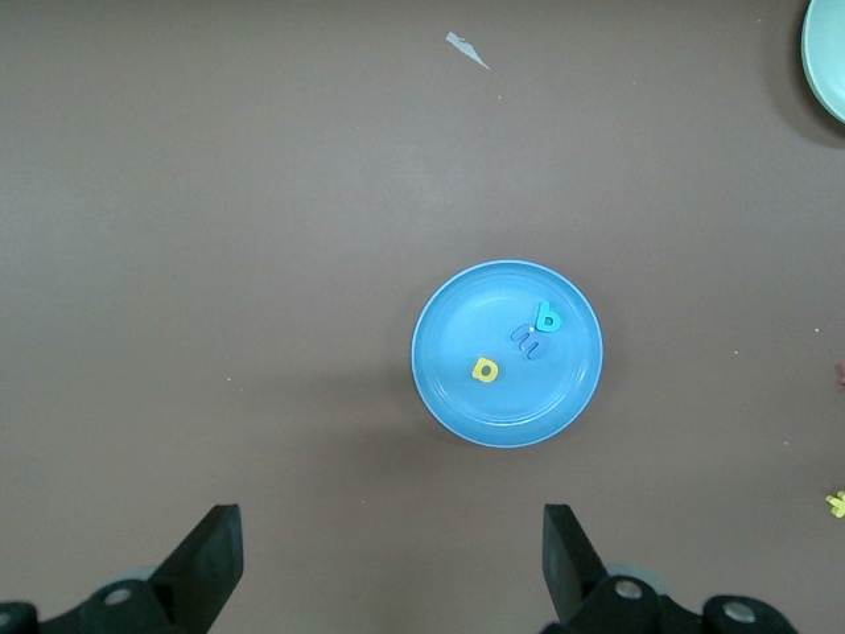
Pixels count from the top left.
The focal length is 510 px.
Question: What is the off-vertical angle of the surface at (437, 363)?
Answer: 71°.

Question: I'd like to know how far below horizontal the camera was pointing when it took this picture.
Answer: 84°.

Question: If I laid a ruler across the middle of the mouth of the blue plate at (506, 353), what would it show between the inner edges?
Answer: 0.18 m.

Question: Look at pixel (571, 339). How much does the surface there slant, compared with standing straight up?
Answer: 77°.

